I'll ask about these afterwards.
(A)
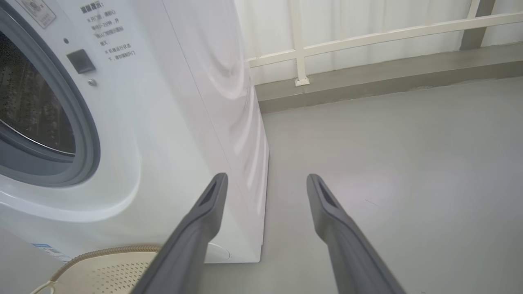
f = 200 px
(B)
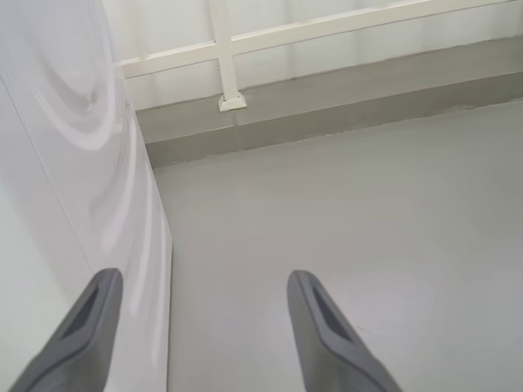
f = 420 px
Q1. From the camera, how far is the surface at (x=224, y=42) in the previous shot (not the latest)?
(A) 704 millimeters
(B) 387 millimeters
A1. B

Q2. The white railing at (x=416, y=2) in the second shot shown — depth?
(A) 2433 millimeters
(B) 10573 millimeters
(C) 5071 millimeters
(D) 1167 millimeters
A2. D

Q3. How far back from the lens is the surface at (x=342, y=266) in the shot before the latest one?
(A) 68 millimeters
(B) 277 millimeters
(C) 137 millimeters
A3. A

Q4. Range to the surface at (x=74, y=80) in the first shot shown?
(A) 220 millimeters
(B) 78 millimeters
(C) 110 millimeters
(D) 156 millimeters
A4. A

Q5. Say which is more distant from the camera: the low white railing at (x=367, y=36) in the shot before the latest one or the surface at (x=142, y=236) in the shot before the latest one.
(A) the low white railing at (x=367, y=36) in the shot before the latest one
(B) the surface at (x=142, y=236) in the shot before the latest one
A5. A

